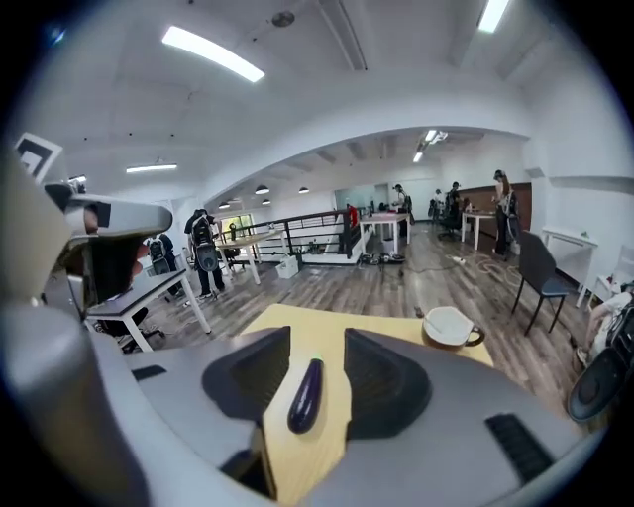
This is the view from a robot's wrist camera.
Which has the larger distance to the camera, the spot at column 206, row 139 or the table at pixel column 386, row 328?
The spot at column 206, row 139.
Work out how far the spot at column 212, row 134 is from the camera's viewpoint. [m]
2.989 m.
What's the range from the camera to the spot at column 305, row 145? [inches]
98.1 in.
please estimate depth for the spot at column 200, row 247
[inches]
84.4 in.
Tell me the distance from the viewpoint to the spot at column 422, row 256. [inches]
103.6 in.
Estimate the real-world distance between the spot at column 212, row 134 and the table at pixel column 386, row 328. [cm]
550.5 cm.
